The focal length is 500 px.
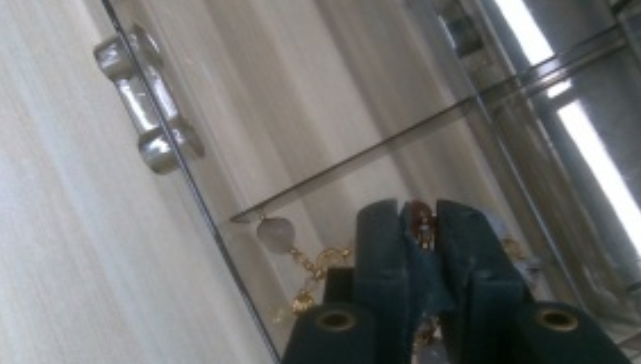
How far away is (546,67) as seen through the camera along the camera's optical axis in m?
0.166

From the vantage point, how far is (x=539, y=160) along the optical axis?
0.163 meters

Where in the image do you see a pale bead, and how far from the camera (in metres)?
[276, 235], 0.125 metres

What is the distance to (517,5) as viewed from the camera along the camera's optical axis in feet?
0.554

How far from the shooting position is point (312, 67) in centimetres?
16.9

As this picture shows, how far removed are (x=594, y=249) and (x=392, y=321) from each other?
0.381 feet

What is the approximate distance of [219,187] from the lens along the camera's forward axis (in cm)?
16.5

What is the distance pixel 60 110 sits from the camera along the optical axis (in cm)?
16.9

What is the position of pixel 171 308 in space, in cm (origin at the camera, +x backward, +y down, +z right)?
(-16.1, 4.0, -4.7)

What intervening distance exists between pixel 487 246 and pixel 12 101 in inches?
6.26

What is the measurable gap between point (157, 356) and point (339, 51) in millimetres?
115

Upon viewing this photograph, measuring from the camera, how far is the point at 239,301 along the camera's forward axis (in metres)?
0.160

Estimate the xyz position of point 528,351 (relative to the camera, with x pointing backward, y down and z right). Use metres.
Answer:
(-0.062, 0.022, 0.028)

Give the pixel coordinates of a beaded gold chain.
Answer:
[312,267]

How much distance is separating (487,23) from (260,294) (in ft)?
0.392

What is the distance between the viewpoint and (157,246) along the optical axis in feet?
0.536
